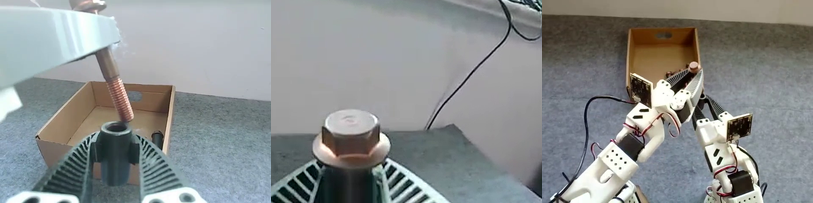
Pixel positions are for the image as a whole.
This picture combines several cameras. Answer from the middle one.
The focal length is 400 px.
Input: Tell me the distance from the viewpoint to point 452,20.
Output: 23.8 in.
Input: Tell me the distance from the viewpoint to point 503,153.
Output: 37.4 in.
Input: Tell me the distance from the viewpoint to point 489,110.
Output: 32.0 in.
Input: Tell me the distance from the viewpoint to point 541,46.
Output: 31.9 in.
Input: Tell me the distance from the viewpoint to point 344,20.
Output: 18.8 in.
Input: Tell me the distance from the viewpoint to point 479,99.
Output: 30.0 in.
